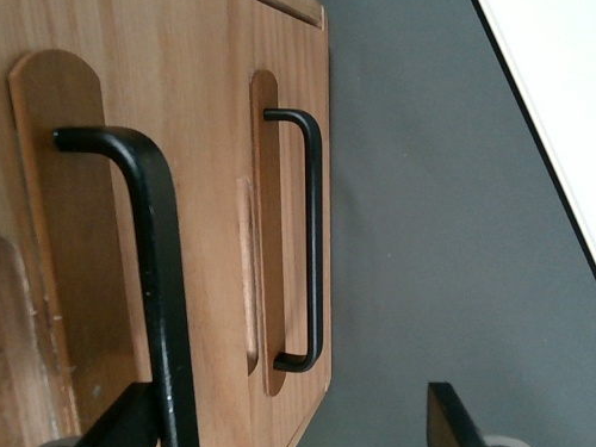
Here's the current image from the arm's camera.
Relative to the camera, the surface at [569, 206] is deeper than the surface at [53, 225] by 0.194 m.
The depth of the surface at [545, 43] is 0.316 m.
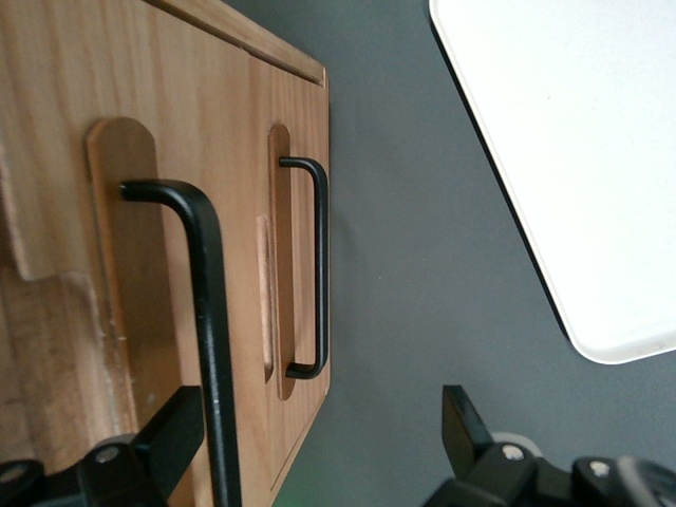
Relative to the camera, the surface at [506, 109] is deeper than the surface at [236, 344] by 0.109 m.
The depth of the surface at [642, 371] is 0.376 m.
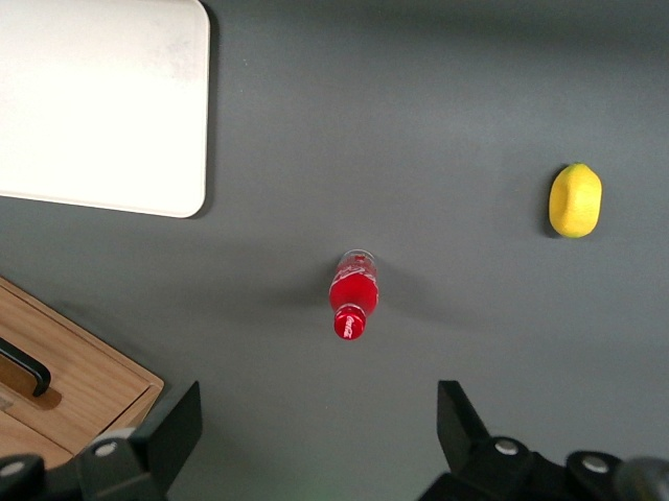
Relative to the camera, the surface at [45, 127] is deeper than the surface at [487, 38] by 0.069 m.
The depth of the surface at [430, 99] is 0.479 m.
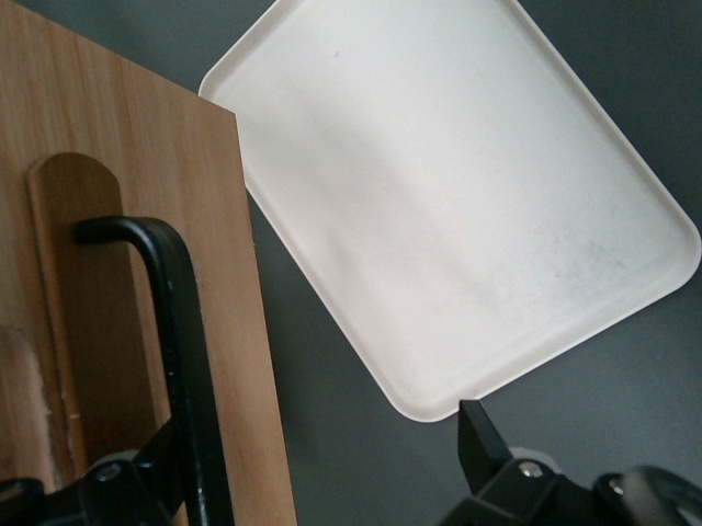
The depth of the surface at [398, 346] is 0.375 m.
